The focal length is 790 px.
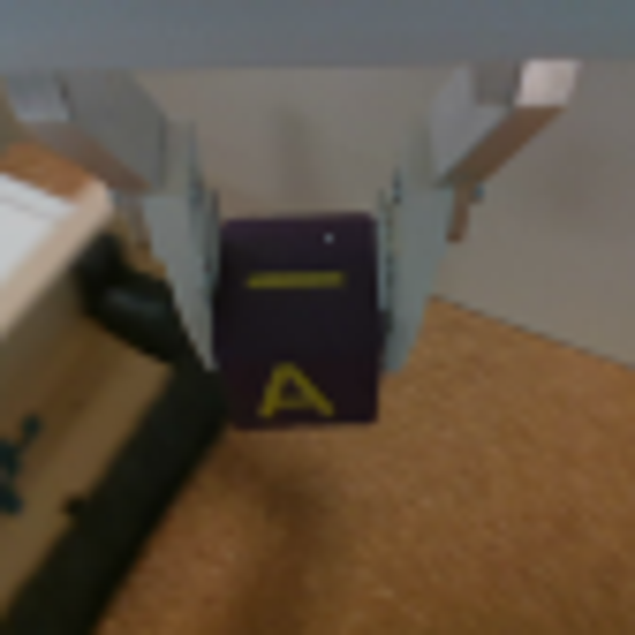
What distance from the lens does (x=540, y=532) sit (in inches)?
17.29

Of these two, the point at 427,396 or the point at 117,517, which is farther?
the point at 427,396

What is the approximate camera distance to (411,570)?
42.6 centimetres

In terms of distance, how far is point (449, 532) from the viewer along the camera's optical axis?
1.437ft

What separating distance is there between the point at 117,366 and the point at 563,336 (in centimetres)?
27.6

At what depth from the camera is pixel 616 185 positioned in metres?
0.399

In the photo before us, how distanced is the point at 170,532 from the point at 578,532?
0.223 metres

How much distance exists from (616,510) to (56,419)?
0.303 metres

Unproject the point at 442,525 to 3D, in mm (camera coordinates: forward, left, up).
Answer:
(440, -65, -114)

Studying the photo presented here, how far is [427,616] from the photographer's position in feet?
1.355

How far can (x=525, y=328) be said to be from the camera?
20.15 inches

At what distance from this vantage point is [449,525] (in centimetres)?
44.1

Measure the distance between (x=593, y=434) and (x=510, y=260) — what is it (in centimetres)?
11.4

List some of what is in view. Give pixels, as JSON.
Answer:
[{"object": "purple block", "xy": [306, 328]}]

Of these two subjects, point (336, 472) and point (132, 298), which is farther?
point (336, 472)

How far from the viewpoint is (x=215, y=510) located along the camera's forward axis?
44.0 cm

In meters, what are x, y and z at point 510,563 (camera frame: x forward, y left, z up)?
(0.430, -0.099, -0.132)
